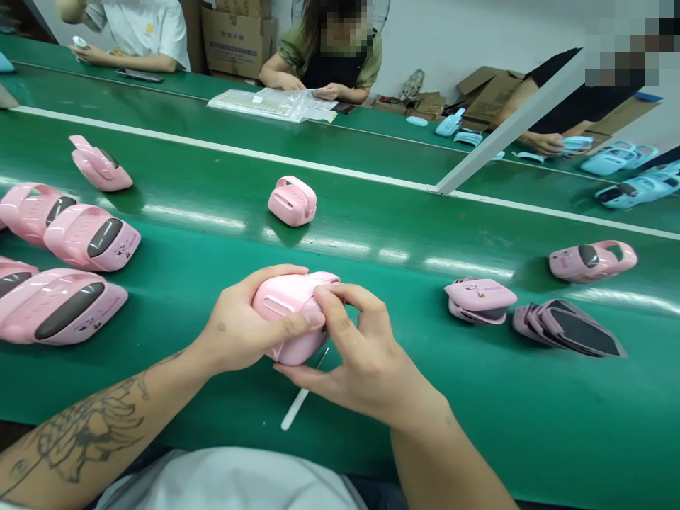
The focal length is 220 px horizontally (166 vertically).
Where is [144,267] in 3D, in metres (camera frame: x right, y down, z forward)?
(-0.335, 0.030, 0.326)

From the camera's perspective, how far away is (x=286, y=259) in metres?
0.424

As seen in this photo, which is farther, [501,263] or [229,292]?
[501,263]

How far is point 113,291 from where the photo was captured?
253mm

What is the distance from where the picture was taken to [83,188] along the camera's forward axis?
407 mm

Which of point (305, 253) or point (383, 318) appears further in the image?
point (305, 253)

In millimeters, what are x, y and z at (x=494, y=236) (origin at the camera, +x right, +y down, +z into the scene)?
(396, -65, 684)

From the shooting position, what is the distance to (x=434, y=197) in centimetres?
74.7

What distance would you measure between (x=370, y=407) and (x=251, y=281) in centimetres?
16.7

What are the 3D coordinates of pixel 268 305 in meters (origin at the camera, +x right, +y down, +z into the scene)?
(-0.064, 0.060, 0.191)

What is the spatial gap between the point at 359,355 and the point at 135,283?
375mm

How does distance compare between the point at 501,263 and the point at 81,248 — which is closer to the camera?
the point at 81,248

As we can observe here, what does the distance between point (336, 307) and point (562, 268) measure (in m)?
0.689

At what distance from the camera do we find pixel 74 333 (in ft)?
0.710

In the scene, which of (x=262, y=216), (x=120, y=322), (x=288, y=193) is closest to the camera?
(x=120, y=322)

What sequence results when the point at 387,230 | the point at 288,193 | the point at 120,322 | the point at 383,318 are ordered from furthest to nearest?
the point at 387,230
the point at 288,193
the point at 120,322
the point at 383,318

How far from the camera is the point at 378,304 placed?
0.194 metres

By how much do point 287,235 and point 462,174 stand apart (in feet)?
1.802

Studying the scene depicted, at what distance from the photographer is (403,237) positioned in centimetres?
58.4

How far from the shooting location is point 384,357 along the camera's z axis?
0.185 m

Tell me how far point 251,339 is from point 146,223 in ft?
1.442

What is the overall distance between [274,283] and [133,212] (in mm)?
461

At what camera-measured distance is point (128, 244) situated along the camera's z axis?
0.304 metres
